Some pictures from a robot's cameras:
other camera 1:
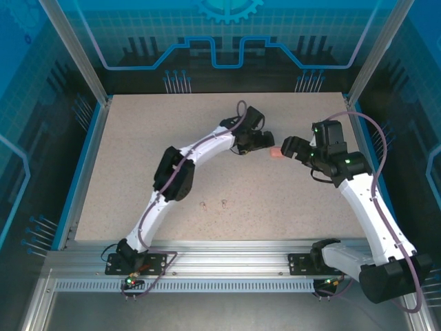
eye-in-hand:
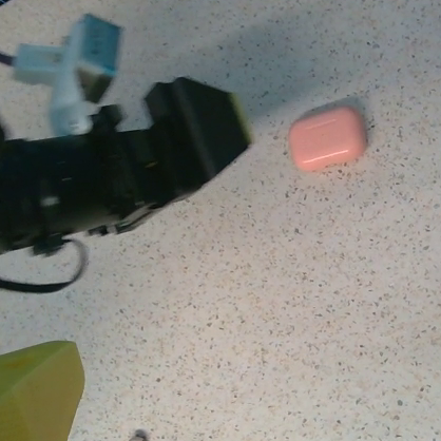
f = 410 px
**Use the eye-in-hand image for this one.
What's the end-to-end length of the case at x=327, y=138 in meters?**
Maybe 0.060 meters.

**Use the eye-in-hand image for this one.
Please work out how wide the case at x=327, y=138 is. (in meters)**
Approximately 0.041 meters.

